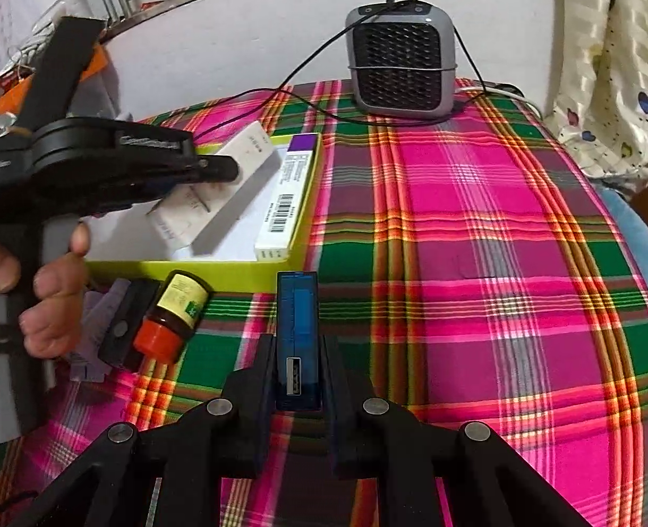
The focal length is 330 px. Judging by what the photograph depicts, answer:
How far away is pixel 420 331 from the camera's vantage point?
0.178 m

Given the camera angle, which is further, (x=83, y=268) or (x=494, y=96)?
(x=494, y=96)

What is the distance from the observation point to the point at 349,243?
0.757ft

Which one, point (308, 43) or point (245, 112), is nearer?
point (245, 112)

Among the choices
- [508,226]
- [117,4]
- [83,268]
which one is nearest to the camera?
[83,268]

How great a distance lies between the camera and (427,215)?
236 mm

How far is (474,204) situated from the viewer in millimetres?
237

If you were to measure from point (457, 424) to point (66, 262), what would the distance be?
0.206 m

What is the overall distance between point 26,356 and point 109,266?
123mm

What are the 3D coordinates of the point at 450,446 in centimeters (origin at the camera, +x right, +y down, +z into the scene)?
(3.2, 4.5, 6.8)

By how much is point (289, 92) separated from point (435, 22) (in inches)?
10.71

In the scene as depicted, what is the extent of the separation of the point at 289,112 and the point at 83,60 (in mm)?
322

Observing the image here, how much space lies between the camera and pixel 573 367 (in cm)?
14.1

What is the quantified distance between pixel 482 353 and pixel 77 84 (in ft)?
0.828

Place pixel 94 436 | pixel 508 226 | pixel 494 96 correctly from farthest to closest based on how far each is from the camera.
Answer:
1. pixel 494 96
2. pixel 508 226
3. pixel 94 436

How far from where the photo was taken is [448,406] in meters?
0.148

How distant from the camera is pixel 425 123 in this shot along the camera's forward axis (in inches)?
12.93

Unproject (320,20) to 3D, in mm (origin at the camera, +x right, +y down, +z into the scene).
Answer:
(2, -485, 525)

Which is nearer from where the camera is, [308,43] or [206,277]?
[206,277]

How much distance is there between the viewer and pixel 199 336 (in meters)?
0.197

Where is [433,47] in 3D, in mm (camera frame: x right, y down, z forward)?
(115, -216, 265)

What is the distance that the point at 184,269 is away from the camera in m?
0.199

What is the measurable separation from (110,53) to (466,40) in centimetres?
81.1
